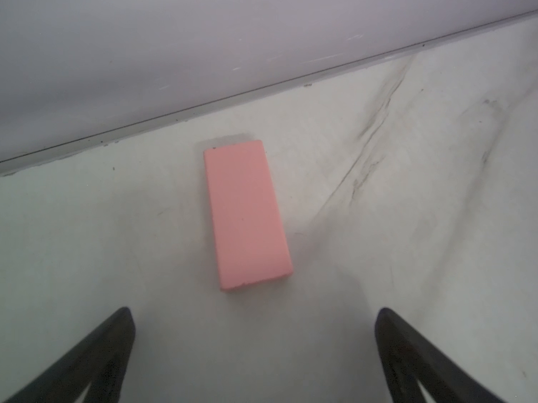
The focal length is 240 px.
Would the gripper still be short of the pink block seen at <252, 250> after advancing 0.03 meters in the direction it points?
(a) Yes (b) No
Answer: b
